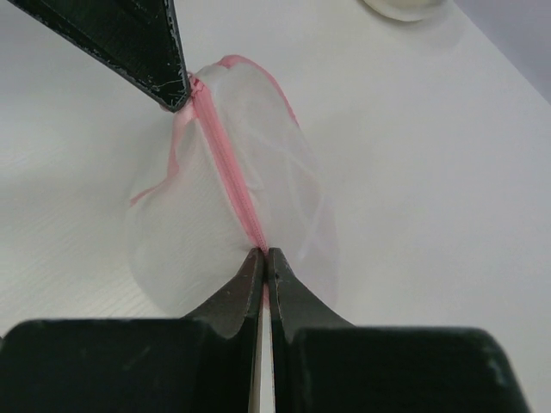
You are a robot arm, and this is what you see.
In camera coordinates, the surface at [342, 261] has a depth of 0.329 m.
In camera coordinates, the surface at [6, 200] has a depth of 0.259 m.
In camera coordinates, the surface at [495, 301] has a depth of 0.370 m.
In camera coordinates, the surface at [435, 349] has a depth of 0.032 m.
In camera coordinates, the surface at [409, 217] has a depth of 0.370 m.
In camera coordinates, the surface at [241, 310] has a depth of 0.083 m.
